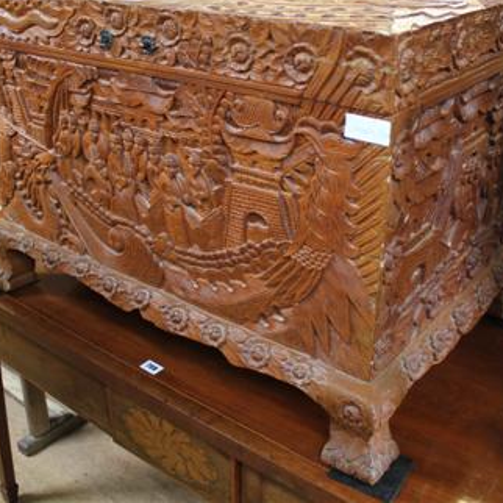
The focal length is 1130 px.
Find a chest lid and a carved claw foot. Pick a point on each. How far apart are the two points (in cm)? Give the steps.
Chest lid: pixel (263, 28), depth ≈ 159.4 cm
Carved claw foot: pixel (360, 452), depth ≈ 168.1 cm
Gap across the image ≈ 63.5 cm
Depth gap = 168.1 - 159.4 = 8.7 cm
Total distance = sqrt(gap across the image^2 + depth gap^2) = sqrt(63.5^2 + 8.7^2) = 64.1 cm
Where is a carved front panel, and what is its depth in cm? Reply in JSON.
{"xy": [200, 194], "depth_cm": 178.3}
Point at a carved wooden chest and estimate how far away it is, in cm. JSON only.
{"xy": [267, 164], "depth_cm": 167.8}
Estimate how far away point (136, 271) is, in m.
1.956
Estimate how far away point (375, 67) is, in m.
1.500
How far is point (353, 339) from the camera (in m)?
1.663
